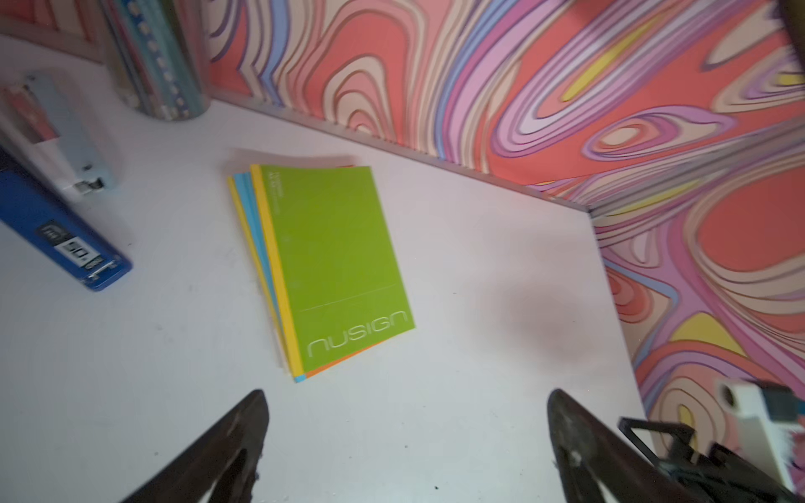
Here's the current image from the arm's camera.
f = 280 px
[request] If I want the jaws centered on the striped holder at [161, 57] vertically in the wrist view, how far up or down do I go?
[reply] up 0.117 m
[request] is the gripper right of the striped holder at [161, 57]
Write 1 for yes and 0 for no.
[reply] 1
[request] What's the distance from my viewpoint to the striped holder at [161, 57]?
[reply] 0.255 m
